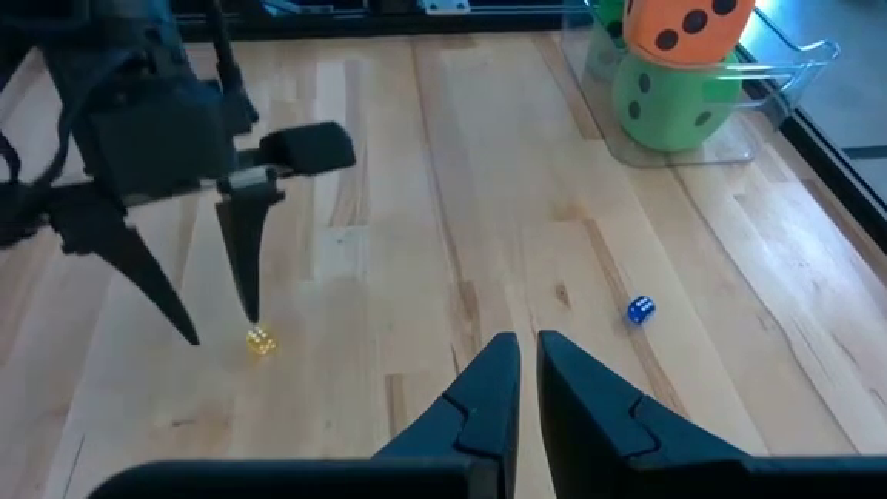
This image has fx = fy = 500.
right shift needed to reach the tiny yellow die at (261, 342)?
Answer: No
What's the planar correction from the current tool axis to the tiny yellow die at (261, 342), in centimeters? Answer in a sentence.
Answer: Aligning the claw with the tiny yellow die at (261, 342) in the gripper frame takes 15.3 centimetres to the left and 9.3 centimetres down.
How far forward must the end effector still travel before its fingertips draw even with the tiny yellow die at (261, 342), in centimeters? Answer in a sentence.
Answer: Depth-wise, along the approach, the tiny yellow die at (261, 342) lies in front of the fingers by 18.3 centimetres.
